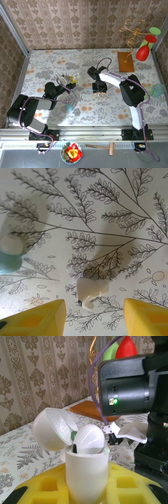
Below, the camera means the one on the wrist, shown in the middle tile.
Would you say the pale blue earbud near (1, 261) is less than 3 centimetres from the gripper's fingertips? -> no
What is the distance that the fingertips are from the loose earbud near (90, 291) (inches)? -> 0.4 inches
